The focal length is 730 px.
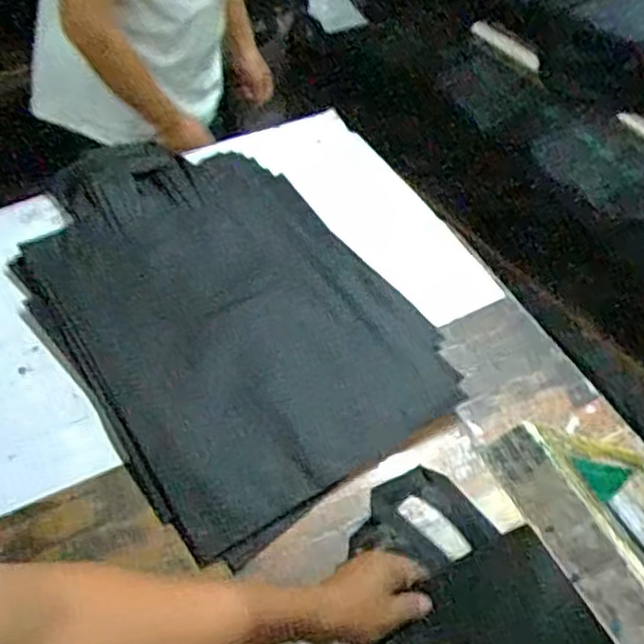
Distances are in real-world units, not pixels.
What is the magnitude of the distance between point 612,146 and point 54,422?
1.434 m

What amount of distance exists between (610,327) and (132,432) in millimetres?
1273

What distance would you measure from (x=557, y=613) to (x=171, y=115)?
98.0 centimetres

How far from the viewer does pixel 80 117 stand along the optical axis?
1239mm

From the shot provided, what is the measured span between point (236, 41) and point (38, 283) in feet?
2.243

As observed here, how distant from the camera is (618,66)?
1.555 meters

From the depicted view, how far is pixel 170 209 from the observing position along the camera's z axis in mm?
1036

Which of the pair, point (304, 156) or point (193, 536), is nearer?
point (193, 536)

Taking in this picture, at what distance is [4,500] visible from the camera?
0.803m

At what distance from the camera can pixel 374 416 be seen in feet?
3.061

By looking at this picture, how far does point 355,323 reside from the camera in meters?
0.984

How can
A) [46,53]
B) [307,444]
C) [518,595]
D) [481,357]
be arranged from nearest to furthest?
[518,595], [307,444], [481,357], [46,53]

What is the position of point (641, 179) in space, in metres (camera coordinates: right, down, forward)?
(0.726, -0.323, 1.650)

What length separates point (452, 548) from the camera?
0.830m

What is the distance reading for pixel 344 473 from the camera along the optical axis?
2.885 ft

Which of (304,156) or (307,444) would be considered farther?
(304,156)

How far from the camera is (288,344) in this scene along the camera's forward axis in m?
0.954

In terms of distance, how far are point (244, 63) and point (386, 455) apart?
3.057 ft

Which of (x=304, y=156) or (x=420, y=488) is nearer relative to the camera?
(x=420, y=488)

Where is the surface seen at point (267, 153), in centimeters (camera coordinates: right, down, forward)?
(-9.5, -29.5, 126.5)

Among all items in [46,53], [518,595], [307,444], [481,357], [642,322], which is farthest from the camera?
[642,322]

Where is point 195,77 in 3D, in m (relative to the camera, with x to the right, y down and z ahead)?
(-0.227, -0.441, 1.301)

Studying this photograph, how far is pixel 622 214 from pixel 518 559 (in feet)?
4.039
